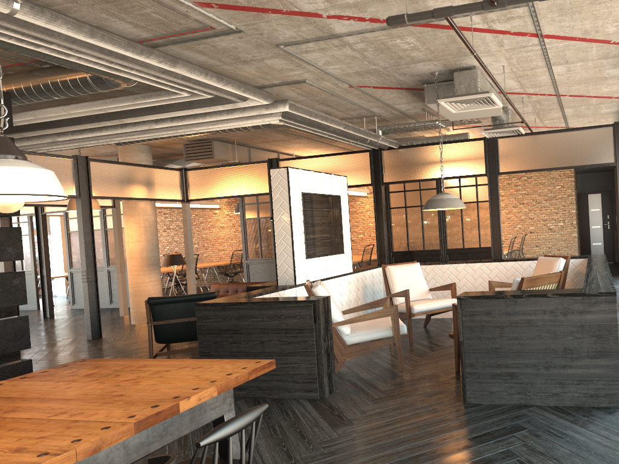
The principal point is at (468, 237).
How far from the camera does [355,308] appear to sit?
209 inches

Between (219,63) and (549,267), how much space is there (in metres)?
4.24

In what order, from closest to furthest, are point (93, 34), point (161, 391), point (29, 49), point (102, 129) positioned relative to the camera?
1. point (161, 391)
2. point (93, 34)
3. point (29, 49)
4. point (102, 129)

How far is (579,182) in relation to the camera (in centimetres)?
1483

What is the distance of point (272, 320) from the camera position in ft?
13.8

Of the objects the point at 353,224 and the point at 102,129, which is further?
the point at 353,224

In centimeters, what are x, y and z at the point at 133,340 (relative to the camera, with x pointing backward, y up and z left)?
(-723, -149, 481)

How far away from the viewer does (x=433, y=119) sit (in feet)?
26.8

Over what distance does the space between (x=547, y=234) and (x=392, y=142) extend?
573 cm

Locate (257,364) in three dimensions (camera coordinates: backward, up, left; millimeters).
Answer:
(-2287, -578, 961)

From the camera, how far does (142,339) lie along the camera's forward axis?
7.24 metres

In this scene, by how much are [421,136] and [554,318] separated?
21.6 ft

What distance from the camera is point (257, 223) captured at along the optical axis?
1026 centimetres

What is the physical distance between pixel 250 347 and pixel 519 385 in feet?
7.56

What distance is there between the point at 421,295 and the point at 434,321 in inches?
30.8

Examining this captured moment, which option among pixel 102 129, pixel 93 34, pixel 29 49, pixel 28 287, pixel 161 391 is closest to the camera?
pixel 161 391

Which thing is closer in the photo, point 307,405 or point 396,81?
point 307,405

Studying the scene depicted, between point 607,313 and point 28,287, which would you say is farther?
point 28,287

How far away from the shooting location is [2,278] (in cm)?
421

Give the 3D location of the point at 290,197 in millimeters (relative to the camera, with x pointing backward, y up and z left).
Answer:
(-5459, 432, 1939)

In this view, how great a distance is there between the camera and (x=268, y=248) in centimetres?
1022

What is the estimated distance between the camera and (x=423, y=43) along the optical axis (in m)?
4.75

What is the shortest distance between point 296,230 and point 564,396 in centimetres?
344
